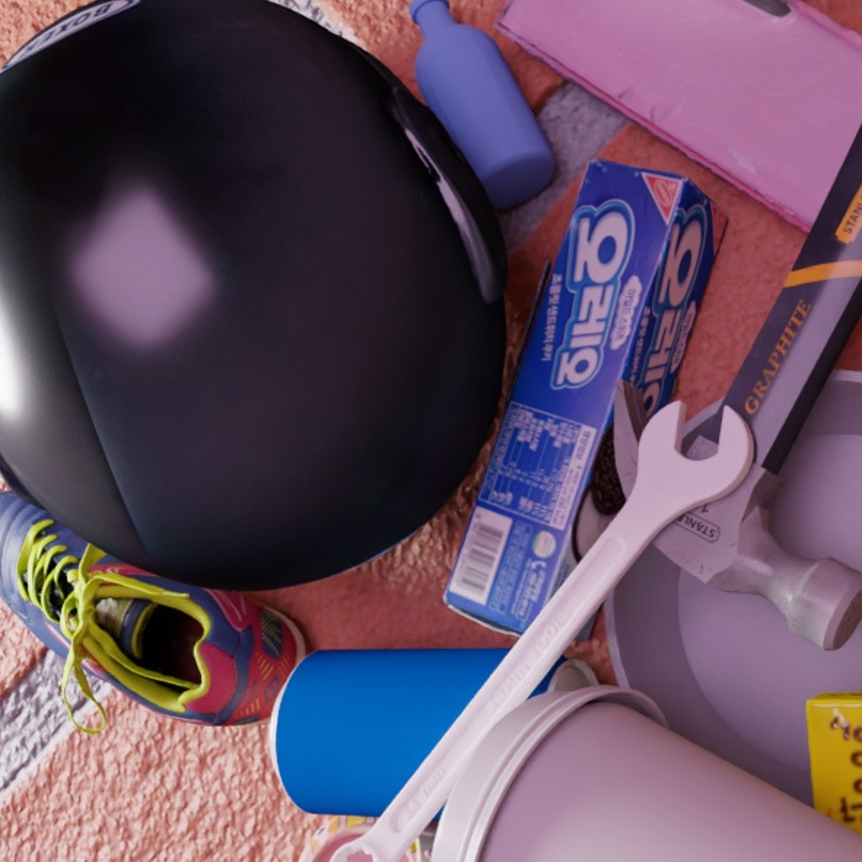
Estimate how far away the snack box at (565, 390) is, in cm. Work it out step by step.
Opposite edges: (658, 172), (516, 633)
Actual size ≈ 23.1 cm
Apparent size = √((658 - 516)² + (633 - 172)²) = 482 px
Focal length ≈ 1340 px
Distance from the camera = focal length · actual size / apparent size = 1340 · 23.1 / 482 = 64.2 cm
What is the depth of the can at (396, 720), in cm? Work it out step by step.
Opposite edges: (289, 798), (505, 650)
Actual size ≈ 12.4 cm
Apparent size = √((505 - 289)² + (798 - 650)²) = 262 px
Distance from the camera = focal length · actual size / apparent size = 1340 · 12.4 / 262 = 63.4 cm
